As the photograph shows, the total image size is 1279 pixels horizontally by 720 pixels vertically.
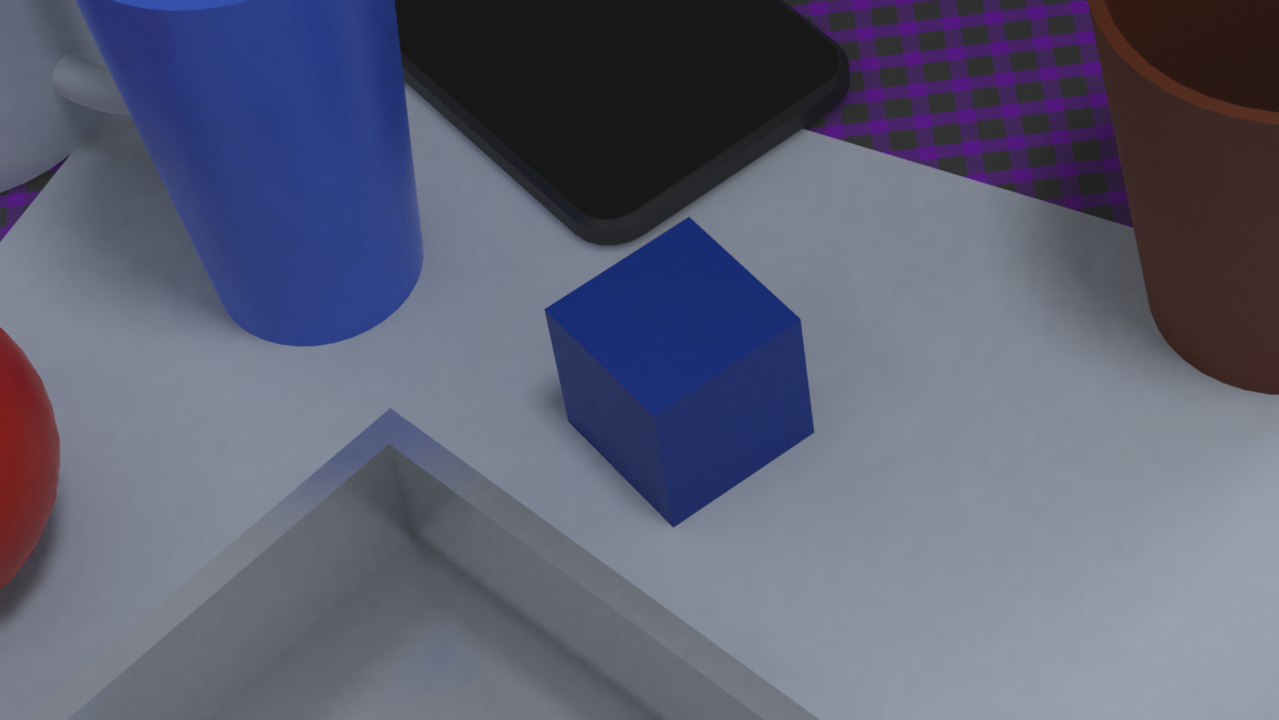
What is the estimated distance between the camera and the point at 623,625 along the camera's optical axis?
2.024 ft

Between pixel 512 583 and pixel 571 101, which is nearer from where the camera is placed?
pixel 512 583

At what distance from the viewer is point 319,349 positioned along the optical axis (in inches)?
27.88

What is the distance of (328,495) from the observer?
640 mm

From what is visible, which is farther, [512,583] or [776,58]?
[776,58]

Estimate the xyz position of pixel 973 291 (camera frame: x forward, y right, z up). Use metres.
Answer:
(0.697, 0.070, 0.014)

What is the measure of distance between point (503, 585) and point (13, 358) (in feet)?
0.350

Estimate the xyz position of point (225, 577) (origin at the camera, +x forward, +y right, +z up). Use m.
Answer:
(0.630, -0.079, -0.041)

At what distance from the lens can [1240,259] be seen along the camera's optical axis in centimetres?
63.3

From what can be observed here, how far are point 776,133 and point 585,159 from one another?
0.139 feet

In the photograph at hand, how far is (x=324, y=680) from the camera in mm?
650

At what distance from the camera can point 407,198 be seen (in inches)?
27.43

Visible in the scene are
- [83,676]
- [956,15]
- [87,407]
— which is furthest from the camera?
[956,15]

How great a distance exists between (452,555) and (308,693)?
40 mm

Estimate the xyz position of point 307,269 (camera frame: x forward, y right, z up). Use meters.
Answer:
(0.686, -0.069, 0.019)

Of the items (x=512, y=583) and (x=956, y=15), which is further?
(x=956, y=15)

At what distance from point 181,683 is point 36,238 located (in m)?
0.145

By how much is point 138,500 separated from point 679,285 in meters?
0.124

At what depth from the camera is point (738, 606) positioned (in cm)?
65.3

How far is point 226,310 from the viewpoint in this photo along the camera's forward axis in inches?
28.19

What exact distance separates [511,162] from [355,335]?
5.3 cm

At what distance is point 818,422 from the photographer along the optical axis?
2.232ft

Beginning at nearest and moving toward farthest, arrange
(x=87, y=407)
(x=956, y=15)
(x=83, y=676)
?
(x=83, y=676) → (x=87, y=407) → (x=956, y=15)
